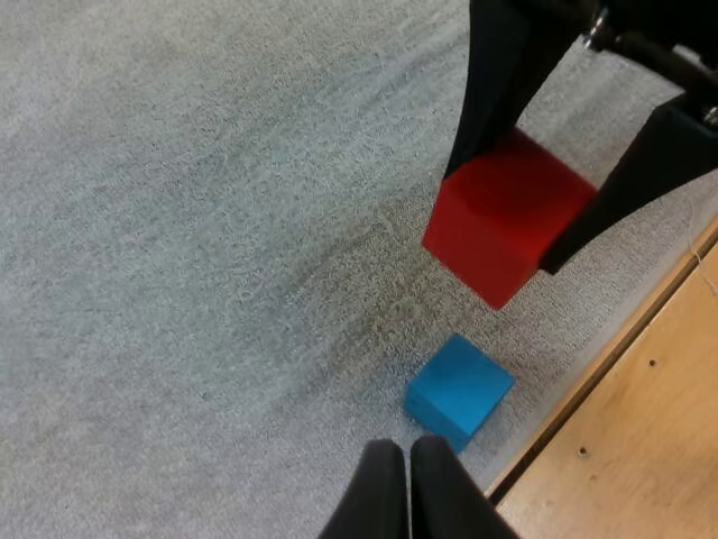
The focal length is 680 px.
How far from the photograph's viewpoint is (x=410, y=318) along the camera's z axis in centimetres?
40.1

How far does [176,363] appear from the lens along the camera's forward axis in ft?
1.263

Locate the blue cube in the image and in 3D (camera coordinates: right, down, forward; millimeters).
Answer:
(459, 389), at (43, 53, 339)

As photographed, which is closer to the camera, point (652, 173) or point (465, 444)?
point (652, 173)

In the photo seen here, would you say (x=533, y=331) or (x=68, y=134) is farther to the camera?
(x=68, y=134)

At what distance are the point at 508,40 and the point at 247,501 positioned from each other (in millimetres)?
261

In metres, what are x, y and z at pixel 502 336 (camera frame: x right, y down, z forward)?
(0.075, 0.032, 0.398)

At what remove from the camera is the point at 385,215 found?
43.2 cm

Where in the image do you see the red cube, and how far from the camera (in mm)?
[512, 216], 224 mm

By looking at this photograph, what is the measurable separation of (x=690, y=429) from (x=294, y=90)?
32.6 centimetres

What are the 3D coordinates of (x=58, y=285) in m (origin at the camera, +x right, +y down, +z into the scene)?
(-0.184, 0.002, 0.403)

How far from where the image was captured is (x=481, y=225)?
22.6 cm

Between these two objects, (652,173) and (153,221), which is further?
(153,221)

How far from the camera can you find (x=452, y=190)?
0.228 meters

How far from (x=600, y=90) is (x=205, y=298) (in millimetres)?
305

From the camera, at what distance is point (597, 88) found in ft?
1.582

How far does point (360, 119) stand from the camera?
0.463 metres

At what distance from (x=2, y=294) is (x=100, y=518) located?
0.477 feet

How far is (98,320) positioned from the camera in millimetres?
394
